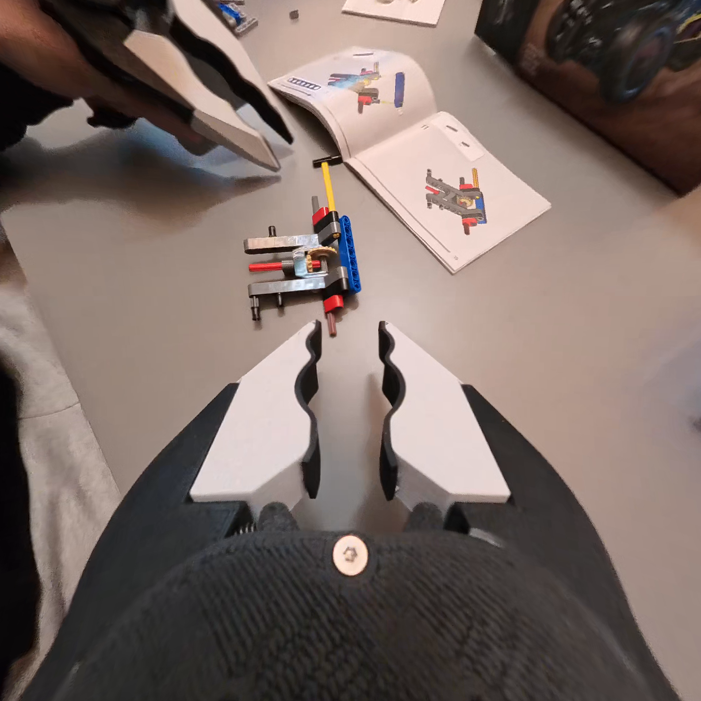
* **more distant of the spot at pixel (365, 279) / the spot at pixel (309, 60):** the spot at pixel (309, 60)
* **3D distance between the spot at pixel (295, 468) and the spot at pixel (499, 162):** 29.2 cm
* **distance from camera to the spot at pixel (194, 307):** 20.2 cm
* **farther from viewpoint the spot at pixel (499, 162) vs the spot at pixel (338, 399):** the spot at pixel (499, 162)
